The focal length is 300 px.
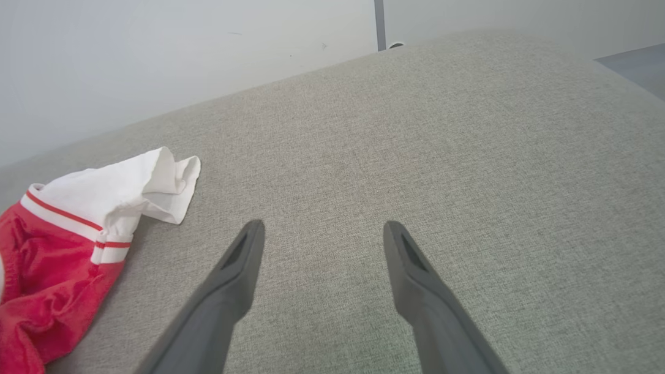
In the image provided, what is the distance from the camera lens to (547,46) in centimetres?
33.0

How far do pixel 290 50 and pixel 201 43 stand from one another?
155 mm

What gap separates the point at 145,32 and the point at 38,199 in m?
0.376

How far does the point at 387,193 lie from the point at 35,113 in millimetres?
666

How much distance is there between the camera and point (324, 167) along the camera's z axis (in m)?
0.247

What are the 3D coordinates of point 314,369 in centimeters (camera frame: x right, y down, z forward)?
(-0.9, 9.4, 16.0)

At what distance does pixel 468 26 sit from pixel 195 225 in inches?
26.38

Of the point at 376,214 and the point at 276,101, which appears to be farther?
the point at 276,101

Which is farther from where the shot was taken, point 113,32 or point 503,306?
point 113,32

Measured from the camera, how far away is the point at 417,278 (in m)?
0.083

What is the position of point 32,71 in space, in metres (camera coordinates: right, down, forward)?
(-0.503, -0.193, 0.470)

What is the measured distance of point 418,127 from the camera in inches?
10.38

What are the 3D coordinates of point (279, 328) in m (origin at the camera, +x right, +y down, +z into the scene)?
(-0.030, 0.080, 0.174)

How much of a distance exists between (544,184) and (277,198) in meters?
0.185

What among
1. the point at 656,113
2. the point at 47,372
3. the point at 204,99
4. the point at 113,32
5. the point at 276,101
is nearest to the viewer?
the point at 47,372

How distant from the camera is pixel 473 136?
0.247 meters

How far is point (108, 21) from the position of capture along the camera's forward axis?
1.479 feet

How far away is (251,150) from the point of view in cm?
27.8

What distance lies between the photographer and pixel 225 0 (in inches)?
18.58

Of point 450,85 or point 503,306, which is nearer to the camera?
point 503,306

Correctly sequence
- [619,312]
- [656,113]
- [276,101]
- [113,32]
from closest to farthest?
[619,312], [656,113], [276,101], [113,32]

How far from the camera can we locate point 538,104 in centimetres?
26.2

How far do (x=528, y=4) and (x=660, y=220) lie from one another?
2.122 feet
